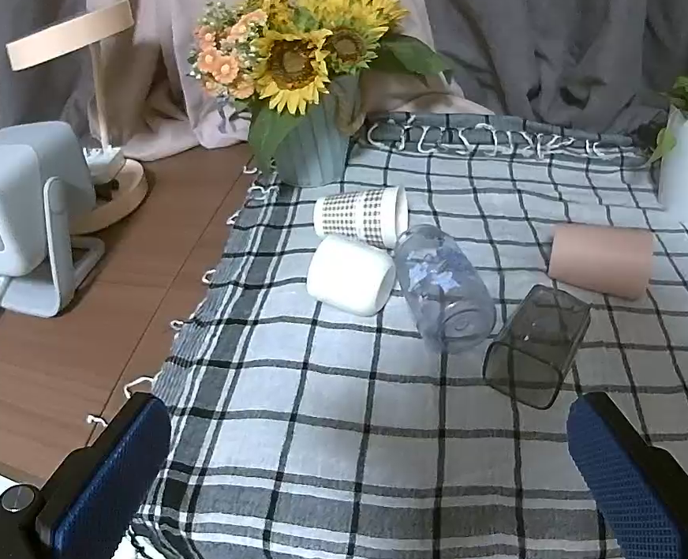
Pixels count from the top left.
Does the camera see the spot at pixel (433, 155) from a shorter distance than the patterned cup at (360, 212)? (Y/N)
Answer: N.
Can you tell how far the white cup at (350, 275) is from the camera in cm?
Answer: Roughly 43.9 cm.
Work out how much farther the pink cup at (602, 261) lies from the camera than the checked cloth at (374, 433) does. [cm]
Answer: Roughly 6.8 cm.
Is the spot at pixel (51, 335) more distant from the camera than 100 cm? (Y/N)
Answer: N.
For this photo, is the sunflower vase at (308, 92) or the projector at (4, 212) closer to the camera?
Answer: The projector.
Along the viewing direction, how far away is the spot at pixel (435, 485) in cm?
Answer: Roughly 33.0 cm.
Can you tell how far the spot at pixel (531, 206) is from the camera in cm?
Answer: Roughly 60.4 cm.
